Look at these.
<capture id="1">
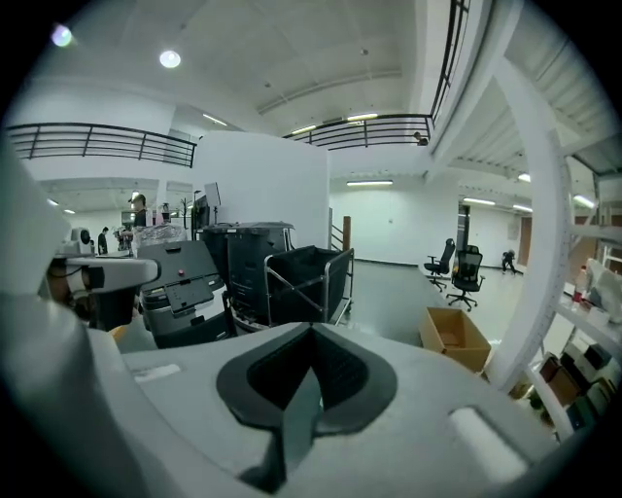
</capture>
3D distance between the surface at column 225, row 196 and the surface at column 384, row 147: 333 cm
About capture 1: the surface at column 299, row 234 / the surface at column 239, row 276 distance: 90 cm
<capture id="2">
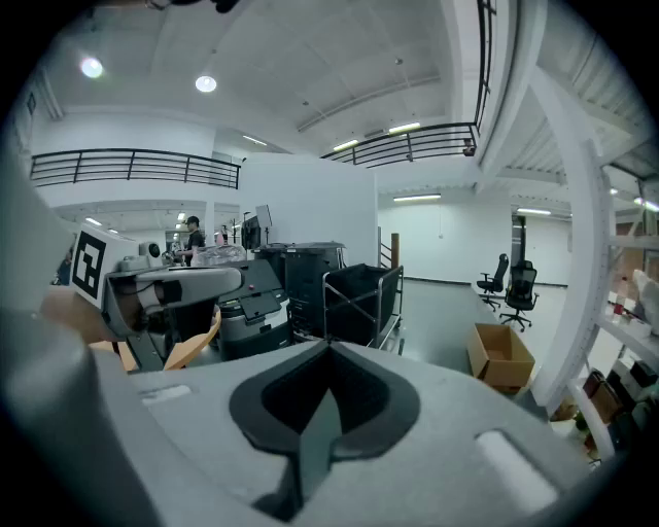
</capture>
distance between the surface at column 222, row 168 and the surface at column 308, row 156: 309 cm
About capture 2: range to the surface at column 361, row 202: 191 cm
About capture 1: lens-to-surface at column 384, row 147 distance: 258 cm
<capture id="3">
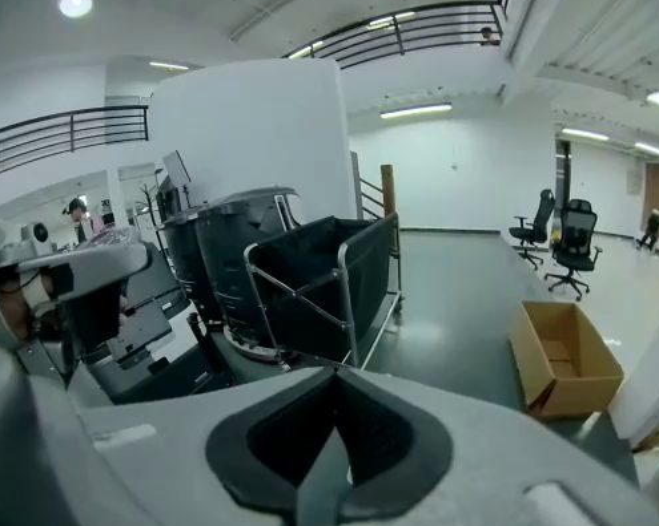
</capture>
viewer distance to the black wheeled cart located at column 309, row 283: 77 cm
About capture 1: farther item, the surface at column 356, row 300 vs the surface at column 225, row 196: the surface at column 225, row 196
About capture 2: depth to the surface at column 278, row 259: 185 cm
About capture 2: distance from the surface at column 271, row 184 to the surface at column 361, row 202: 196 cm
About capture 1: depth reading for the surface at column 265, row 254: 121 cm
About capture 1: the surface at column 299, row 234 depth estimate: 186 cm
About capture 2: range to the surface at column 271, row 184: 280 cm
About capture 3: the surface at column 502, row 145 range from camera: 252 cm
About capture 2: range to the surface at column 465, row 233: 321 cm
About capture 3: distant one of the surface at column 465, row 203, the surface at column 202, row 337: the surface at column 465, row 203
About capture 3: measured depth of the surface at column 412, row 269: 223 cm
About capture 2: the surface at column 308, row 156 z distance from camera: 228 cm
